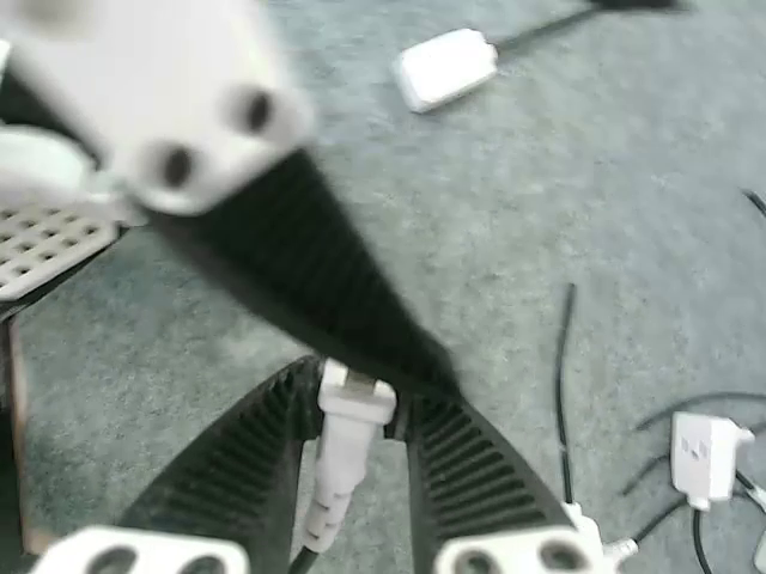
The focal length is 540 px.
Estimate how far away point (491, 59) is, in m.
0.337
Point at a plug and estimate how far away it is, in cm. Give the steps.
Location: (706, 441)
Edge pixels: (701, 510), (714, 417)
Apparent size = sqrt((714 - 701)^2 + (510 - 417)^2) = 94 px
True size: about 5.7 cm
Distance from the camera = focal length * true size / apparent size = 540 * 5.7 / 94 = 32.7 cm
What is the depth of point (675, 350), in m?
0.368
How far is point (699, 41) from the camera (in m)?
0.402
